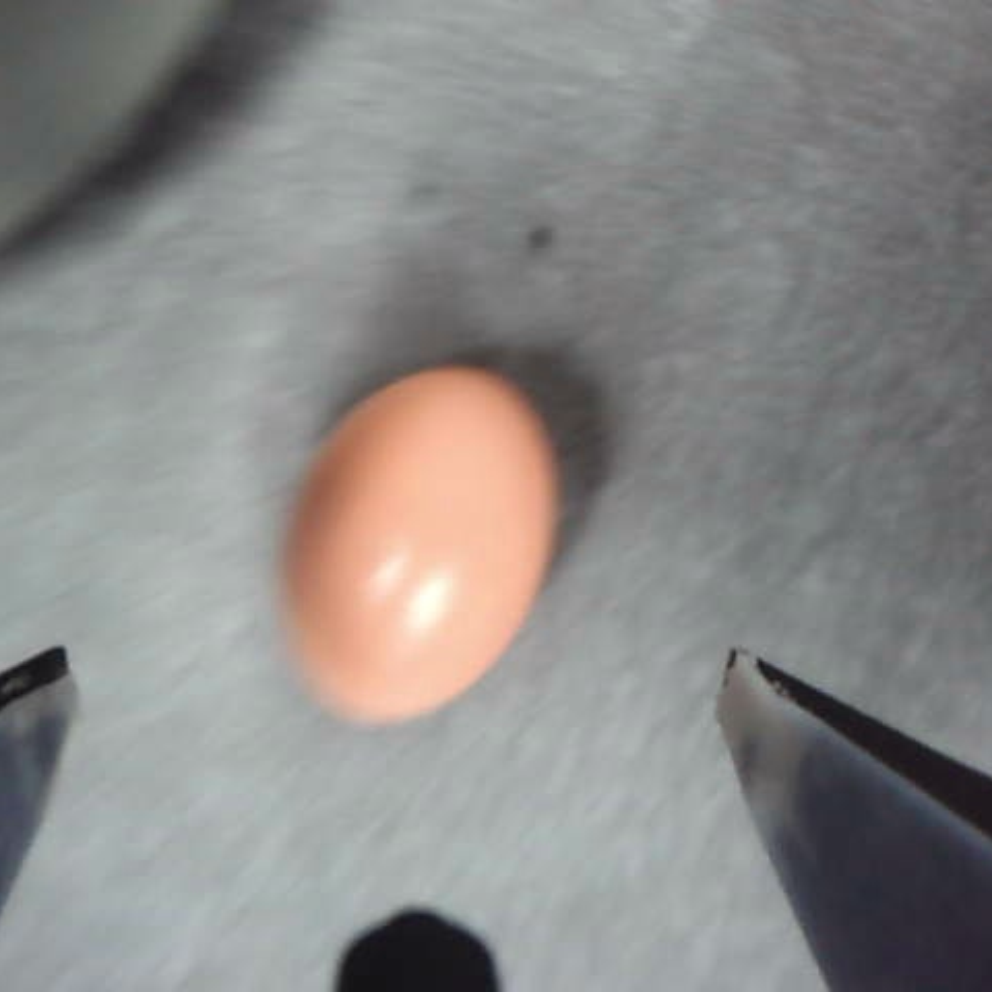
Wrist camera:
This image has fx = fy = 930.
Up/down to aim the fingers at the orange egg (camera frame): up
